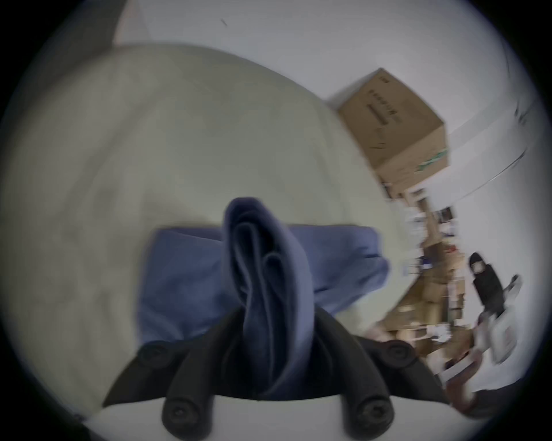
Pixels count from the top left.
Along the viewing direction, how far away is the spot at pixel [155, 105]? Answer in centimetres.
Looks like 18.9 centimetres.
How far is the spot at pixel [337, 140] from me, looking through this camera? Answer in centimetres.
Estimated at 62.1 centimetres.
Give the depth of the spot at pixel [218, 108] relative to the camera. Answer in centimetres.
Its depth is about 27.1 centimetres.
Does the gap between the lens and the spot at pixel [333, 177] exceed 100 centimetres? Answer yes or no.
No.
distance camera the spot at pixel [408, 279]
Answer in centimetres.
55.6 centimetres or so.
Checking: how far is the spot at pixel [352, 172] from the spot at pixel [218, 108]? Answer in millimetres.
roughly 483 millimetres
